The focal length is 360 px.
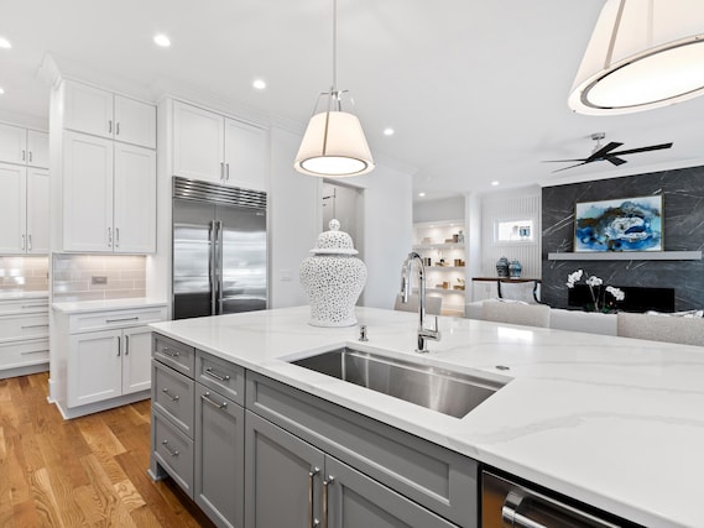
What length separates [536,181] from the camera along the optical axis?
7.03 m

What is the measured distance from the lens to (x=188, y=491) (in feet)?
5.42

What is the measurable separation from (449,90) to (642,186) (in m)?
4.89

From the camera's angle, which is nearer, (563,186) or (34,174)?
(34,174)

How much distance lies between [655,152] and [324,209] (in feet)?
15.7

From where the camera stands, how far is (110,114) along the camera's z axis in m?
3.04

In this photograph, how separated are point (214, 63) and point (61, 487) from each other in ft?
9.83

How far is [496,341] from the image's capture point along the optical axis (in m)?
1.62

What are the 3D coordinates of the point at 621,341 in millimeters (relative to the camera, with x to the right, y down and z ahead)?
(1176, 341, 1637)

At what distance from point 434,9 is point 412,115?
164cm

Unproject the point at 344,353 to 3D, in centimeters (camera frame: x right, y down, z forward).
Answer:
(-4, 40, 162)

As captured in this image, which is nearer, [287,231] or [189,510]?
[189,510]

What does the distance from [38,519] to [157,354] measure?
0.89 metres

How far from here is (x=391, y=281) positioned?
569 cm

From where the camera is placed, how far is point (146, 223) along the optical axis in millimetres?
3257

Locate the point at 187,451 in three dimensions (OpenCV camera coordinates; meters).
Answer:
(-0.77, 0.88, 1.67)

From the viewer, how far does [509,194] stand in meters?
7.79

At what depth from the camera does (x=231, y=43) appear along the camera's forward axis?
2.60m

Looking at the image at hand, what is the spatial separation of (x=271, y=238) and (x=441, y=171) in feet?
11.5

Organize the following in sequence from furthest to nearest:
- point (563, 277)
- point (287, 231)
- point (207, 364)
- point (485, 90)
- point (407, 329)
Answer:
point (563, 277), point (287, 231), point (485, 90), point (407, 329), point (207, 364)

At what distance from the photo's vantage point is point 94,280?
335cm

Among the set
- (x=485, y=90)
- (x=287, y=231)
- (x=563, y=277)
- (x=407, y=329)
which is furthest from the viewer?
(x=563, y=277)
